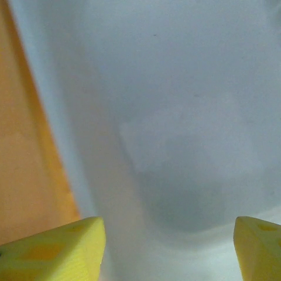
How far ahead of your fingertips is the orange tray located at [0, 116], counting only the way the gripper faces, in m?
0.098
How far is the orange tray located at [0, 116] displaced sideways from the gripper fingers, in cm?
left: 13.0
